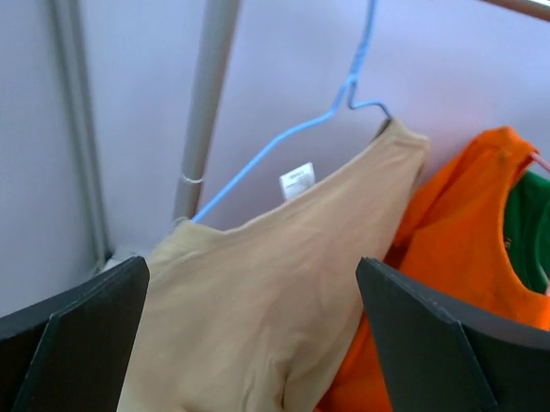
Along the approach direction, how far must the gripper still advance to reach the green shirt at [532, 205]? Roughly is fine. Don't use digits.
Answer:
Seventeen centimetres
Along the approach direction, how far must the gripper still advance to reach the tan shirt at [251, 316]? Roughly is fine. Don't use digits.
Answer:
Eight centimetres
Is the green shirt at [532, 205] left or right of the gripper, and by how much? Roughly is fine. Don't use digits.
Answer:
Right twenty-eight centimetres
